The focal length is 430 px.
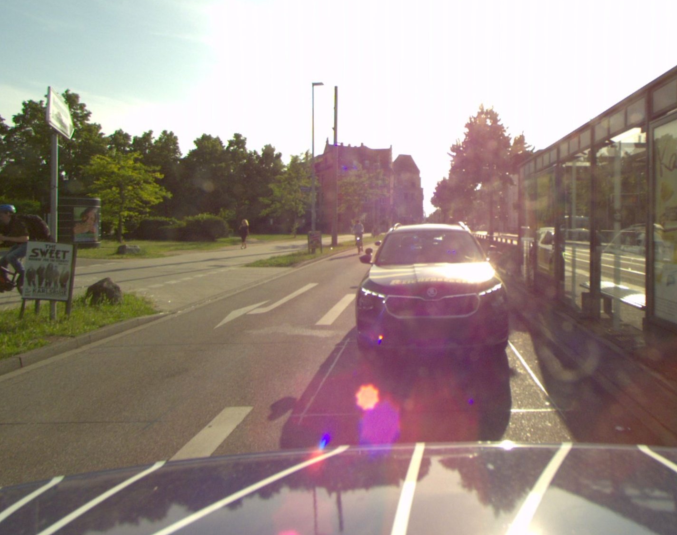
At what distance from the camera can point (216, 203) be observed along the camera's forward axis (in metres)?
55.1

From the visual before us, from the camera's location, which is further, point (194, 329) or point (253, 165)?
point (253, 165)

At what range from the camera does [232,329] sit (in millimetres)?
7774

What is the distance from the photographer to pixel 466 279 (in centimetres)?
501

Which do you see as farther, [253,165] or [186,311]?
[253,165]

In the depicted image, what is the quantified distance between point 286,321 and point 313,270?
854 centimetres

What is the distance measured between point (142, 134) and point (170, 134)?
16.6 feet

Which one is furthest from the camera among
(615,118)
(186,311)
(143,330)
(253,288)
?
(253,288)

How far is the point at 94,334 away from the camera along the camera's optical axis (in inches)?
294

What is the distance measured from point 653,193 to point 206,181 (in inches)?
2209

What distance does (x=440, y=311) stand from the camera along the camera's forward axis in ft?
13.7

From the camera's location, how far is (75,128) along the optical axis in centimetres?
4548

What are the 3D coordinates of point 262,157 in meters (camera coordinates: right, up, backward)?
(-10.08, 15.83, -63.65)

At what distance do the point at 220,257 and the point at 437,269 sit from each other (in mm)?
15596

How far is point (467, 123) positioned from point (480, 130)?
120cm

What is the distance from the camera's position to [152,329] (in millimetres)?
8185

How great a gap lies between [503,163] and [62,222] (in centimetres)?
2111

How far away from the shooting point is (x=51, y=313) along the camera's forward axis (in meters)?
8.67

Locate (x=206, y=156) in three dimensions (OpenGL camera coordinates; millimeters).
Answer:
(-14740, 13187, -53657)

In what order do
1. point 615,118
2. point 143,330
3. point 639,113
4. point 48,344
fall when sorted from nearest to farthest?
point 639,113 < point 615,118 < point 48,344 < point 143,330

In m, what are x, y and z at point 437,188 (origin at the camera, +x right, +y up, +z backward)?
(8.30, 6.47, -34.22)

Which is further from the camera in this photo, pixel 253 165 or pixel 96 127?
pixel 253 165

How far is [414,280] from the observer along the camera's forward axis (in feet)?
16.6
